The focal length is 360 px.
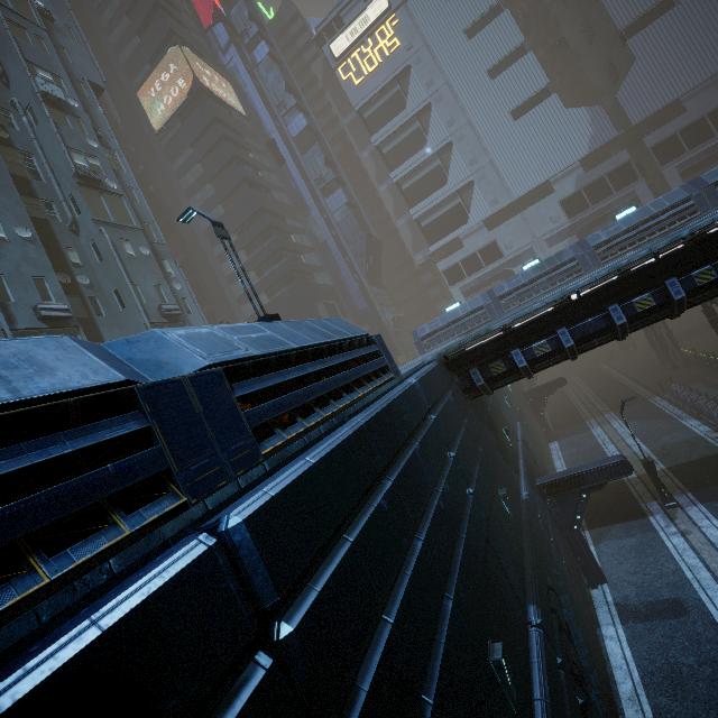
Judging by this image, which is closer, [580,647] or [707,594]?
[580,647]

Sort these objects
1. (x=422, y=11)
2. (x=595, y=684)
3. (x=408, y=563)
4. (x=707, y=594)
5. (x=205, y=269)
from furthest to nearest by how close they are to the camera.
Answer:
(x=422, y=11)
(x=205, y=269)
(x=707, y=594)
(x=595, y=684)
(x=408, y=563)

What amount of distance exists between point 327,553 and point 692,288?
36.5 feet

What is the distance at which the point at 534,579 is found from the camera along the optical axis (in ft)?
30.2

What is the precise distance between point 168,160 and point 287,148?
1500 centimetres

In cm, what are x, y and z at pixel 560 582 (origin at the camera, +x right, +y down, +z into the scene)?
(633, 703, 1128)

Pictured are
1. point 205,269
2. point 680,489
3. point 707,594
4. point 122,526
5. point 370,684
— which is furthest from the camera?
point 205,269

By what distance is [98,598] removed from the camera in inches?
90.0

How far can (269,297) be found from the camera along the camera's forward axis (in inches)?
1665

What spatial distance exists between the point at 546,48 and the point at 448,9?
88.3 ft

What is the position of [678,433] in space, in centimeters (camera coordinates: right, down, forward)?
(2092, 489, 2353)

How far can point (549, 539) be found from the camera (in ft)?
42.0

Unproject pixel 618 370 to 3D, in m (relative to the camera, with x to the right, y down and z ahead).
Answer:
(30.23, 1.37, 41.78)

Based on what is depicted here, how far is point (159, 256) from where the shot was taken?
82.2 ft

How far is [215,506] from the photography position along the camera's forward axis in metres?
3.24

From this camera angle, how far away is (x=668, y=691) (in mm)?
10758

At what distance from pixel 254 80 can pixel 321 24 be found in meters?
16.2

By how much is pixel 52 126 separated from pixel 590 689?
110 feet

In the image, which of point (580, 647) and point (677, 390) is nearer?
point (580, 647)

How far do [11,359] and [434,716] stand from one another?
5.22m

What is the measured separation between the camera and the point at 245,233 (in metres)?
41.6

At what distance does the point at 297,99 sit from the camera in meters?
52.8

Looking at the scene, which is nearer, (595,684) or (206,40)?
(595,684)
